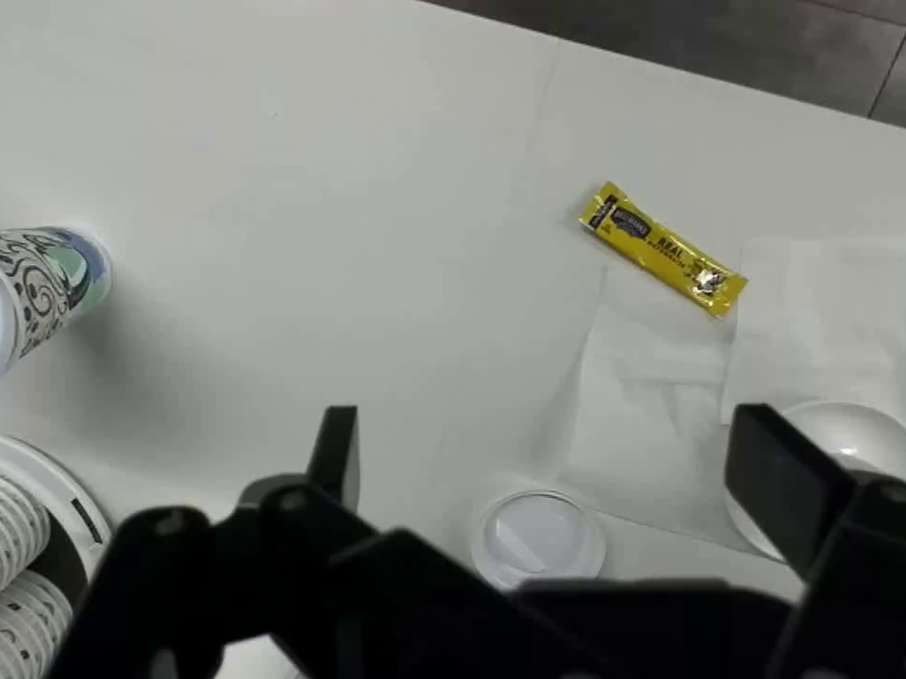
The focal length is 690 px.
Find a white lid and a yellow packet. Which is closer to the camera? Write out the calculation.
White lid: pixel (539, 538), depth ~ 49.8 cm
Yellow packet: pixel (663, 249), depth ~ 41.4 cm
Comparison: 41.4 < 49.8
Closer to the camera: yellow packet
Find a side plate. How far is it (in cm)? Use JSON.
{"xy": [869, 427], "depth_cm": 42.7}
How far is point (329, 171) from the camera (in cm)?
43.6
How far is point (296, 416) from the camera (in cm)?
49.8
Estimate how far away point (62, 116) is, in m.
0.450
